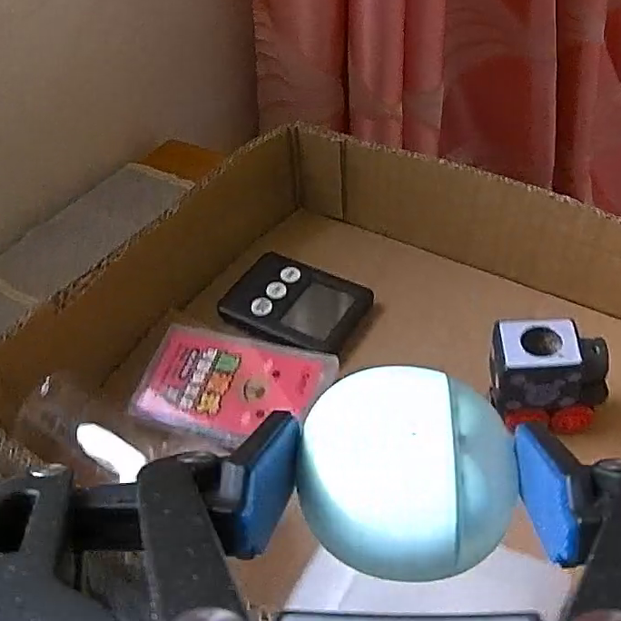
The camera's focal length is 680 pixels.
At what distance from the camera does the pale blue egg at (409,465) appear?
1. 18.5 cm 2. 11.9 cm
2.
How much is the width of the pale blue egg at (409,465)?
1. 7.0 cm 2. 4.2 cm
2.
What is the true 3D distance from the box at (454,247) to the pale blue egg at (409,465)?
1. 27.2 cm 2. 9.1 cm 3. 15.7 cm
1.
